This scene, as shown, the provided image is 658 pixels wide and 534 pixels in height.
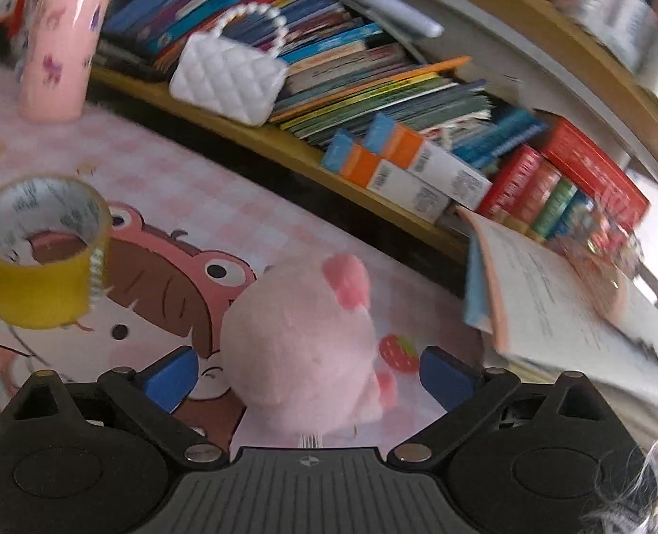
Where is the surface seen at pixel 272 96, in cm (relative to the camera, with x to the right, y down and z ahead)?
(-5.9, -18.6, 35.6)

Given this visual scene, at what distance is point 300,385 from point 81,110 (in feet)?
1.285

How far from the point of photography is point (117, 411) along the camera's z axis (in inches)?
2.48

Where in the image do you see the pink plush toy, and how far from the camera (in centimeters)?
(306,335), 12.6 centimeters

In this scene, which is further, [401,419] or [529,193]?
[529,193]

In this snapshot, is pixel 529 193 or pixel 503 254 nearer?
pixel 503 254

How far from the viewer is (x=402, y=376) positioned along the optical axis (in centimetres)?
23.6

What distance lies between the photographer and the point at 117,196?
0.792ft

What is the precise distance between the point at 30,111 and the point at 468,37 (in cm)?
55.1

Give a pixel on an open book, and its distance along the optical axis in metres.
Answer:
[559,282], 0.241 metres

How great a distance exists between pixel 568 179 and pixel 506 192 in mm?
124

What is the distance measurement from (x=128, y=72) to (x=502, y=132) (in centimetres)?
47.8

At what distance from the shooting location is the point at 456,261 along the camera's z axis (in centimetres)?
38.7

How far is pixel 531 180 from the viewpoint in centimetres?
40.6

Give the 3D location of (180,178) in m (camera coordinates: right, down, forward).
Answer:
(-0.137, -0.082, 0.303)

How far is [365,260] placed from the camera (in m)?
0.340

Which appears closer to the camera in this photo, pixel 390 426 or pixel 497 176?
pixel 390 426

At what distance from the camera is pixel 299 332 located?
0.125m

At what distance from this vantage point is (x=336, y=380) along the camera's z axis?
0.435ft
